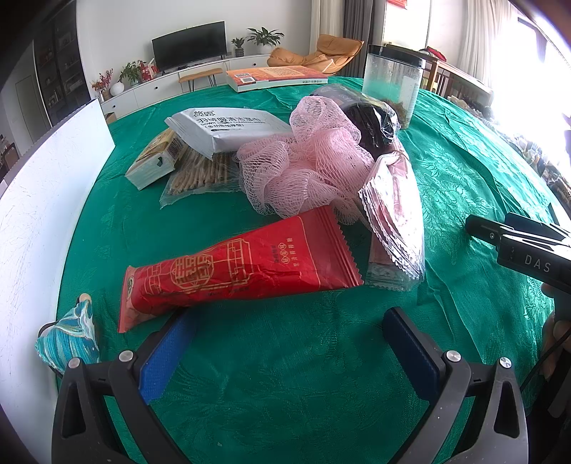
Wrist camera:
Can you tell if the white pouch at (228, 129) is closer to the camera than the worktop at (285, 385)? no
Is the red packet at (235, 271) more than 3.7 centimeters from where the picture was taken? yes
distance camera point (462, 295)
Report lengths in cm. 11 centimeters.
